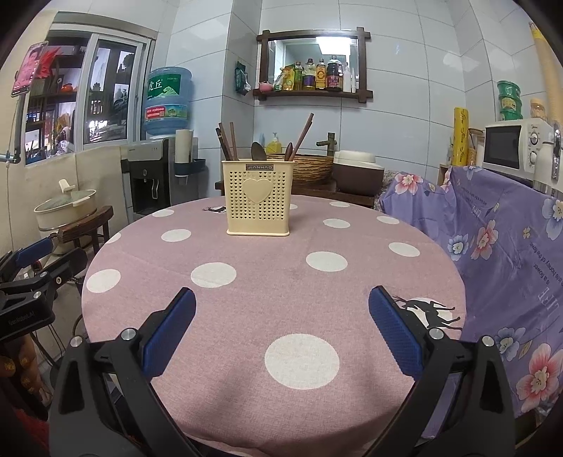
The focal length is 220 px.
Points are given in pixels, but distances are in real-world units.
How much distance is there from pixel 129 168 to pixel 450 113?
6.539ft

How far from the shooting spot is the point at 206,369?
158 millimetres

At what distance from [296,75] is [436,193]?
1.046 meters

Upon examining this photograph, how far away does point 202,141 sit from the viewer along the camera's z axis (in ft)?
3.592

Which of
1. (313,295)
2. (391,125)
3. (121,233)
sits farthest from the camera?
(391,125)

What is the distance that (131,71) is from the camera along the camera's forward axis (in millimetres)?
799

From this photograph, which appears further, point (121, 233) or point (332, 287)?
point (121, 233)

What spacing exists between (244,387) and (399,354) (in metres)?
0.138

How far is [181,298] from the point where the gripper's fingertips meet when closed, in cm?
6.1

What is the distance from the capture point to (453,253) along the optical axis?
72.4 cm

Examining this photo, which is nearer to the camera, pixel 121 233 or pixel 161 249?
pixel 161 249

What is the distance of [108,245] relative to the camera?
0.361 m

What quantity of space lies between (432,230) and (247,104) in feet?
4.164

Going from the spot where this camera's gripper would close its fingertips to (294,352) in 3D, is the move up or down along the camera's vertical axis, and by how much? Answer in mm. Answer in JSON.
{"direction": "down", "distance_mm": 86}

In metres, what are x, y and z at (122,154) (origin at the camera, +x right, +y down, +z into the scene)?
(-0.894, -0.405, 0.922)

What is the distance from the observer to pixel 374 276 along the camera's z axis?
0.311m

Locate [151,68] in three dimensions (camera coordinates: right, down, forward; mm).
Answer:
(-822, -1005, 897)

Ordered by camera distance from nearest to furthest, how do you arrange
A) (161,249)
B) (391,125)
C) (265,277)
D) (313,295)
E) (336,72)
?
(313,295) < (265,277) < (161,249) < (336,72) < (391,125)

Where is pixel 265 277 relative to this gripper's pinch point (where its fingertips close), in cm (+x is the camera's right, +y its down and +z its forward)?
(-2.5, 3.7, 17.9)

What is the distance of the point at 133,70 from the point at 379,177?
149.3cm

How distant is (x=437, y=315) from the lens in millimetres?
213

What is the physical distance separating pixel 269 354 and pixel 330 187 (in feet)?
3.023

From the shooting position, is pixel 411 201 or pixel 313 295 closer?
pixel 313 295

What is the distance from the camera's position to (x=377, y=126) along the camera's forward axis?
1.147 meters

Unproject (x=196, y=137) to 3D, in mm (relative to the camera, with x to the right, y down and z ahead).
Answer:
(-488, -509, 1095)

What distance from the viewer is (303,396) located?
0.454 ft

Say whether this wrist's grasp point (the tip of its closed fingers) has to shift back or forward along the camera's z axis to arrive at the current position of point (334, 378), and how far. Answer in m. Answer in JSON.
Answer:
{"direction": "forward", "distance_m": 0.025}
